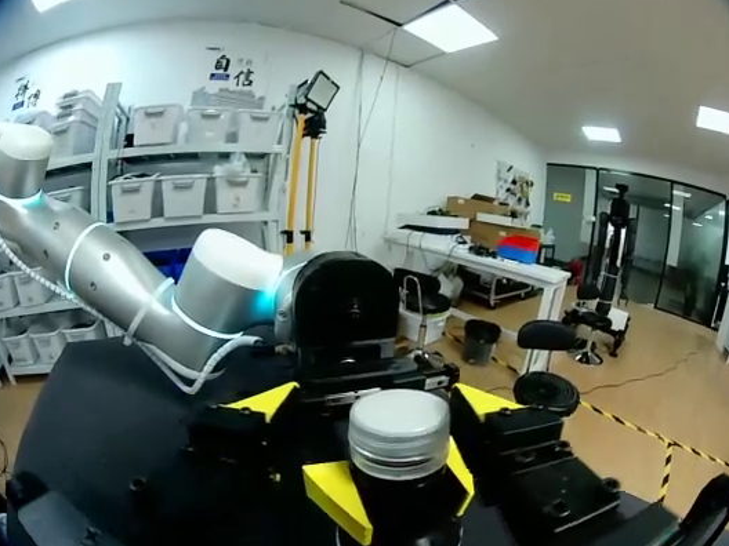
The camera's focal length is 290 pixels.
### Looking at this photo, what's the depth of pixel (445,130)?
298.7 centimetres

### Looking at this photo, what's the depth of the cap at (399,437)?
7.1 centimetres

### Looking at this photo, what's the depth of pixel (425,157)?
290.4 centimetres

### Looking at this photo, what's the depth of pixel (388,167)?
266.5 centimetres

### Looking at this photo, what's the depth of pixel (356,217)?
258.7 centimetres

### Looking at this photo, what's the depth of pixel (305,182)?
220.9 centimetres

